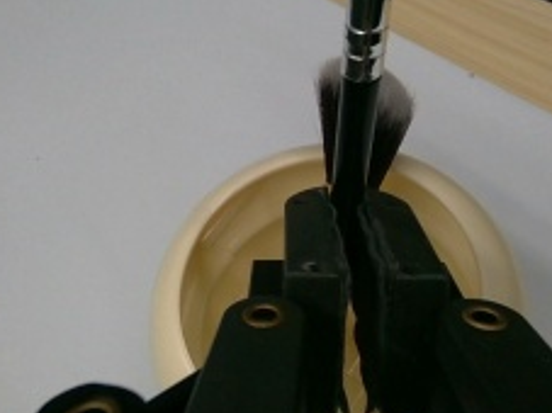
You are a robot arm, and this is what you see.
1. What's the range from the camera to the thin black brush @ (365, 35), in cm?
8.5
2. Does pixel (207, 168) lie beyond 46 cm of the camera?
Nope.
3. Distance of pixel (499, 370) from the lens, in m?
0.061
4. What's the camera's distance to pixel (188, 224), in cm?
15.4
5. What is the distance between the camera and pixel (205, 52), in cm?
32.9
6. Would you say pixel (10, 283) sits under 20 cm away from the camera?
Nope.
